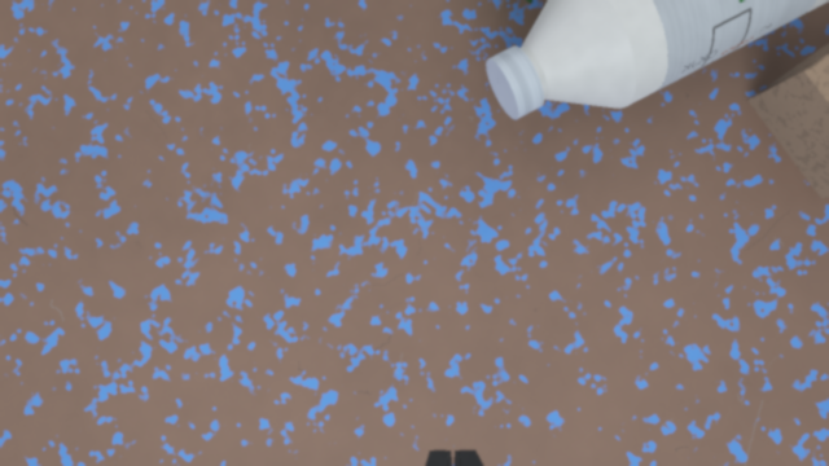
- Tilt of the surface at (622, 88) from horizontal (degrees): 68°
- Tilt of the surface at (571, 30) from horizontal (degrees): 35°
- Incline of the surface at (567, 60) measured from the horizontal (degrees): 36°
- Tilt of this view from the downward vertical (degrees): 4°
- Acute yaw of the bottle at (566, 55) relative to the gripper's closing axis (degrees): 27°
